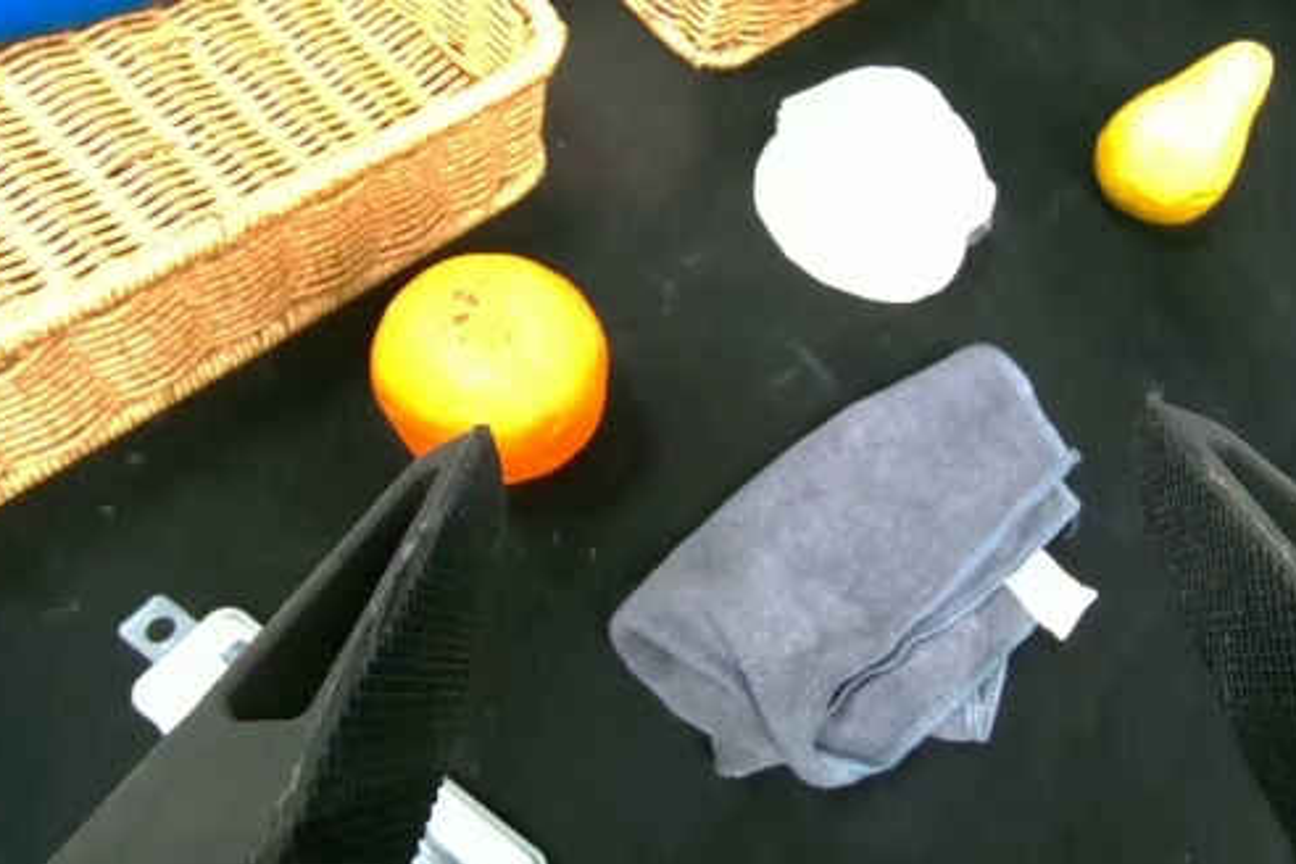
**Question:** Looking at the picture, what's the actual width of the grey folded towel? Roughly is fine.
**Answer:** Around 119 millimeters.

